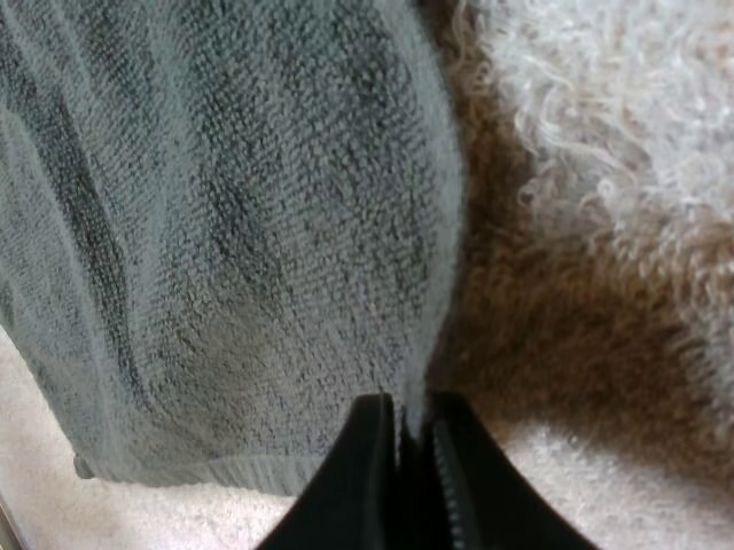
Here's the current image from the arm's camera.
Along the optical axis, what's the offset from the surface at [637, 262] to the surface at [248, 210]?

Around 3.9 cm, I think.

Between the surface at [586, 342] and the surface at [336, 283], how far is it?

That's roughly 4.8 cm.

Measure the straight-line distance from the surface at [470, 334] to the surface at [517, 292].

The distance is about 1.2 cm.

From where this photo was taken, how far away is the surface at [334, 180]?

Close to 12.6 cm.

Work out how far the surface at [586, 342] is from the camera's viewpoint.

Maybe 11.8 cm.

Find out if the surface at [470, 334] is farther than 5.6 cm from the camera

Yes.

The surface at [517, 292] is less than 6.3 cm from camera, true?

No.

